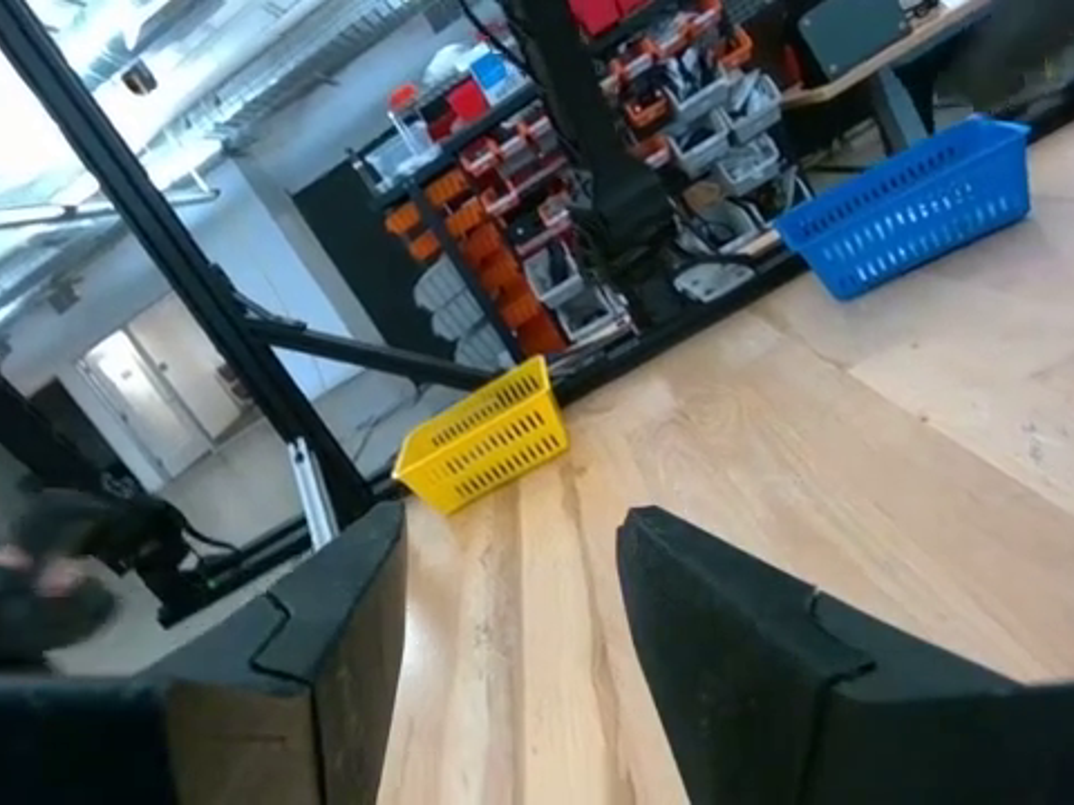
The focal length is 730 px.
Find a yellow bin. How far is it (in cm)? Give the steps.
Location: (473, 448)
Edge pixels: (408, 486), (552, 402)
Size in pixels = √((552 - 408)² + (486 - 402)²) = 167 px
True size ≈ 14.2 cm
Depth = focal length × true size / size in pixels = 730 × 14.2 / 167 = 62.1 cm
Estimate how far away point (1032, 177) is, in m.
0.54
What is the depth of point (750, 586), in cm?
7.6
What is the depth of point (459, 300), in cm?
271.3
